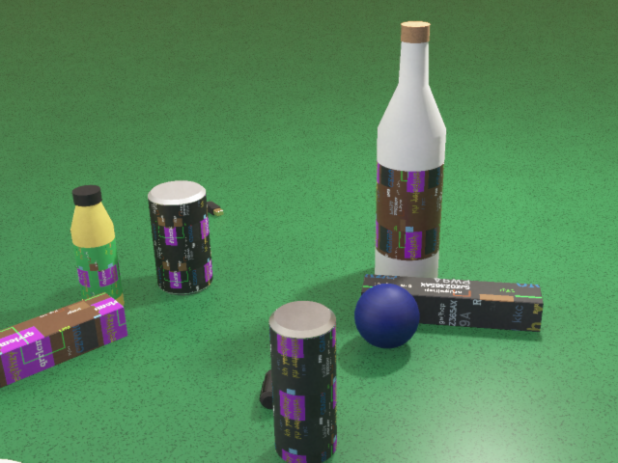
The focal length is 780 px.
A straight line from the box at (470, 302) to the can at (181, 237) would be 327 millimetres long.
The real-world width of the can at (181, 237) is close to 63 millimetres.
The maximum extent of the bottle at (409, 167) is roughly 286 millimetres.
